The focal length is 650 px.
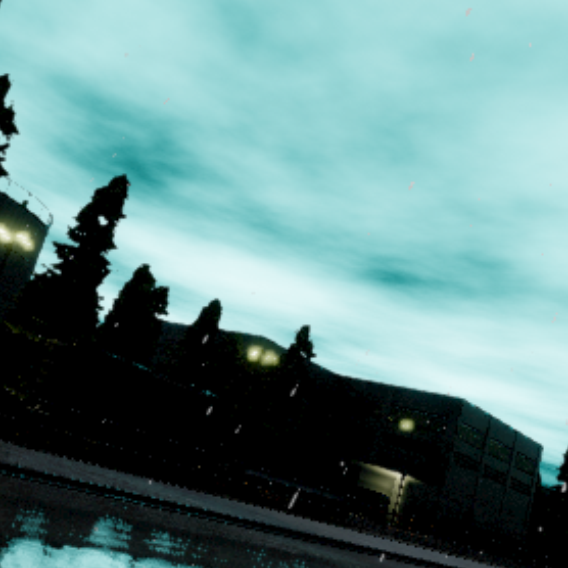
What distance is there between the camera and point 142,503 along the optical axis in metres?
22.9

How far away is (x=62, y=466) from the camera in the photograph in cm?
2345

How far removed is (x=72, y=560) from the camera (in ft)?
39.6

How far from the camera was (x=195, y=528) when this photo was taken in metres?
22.2

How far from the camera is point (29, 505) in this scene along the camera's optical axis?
15.6 m

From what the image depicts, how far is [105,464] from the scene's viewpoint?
30391mm

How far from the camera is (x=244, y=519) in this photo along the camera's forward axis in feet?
91.2

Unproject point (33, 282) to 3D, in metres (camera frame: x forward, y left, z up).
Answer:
(41.29, 16.98, -0.10)

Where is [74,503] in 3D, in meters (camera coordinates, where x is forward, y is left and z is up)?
(18.29, 6.24, -6.51)

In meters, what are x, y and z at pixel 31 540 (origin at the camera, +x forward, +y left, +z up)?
(12.40, 5.13, -5.22)

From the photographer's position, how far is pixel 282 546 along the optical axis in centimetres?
2572

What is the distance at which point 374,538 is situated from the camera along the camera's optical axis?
4398 centimetres
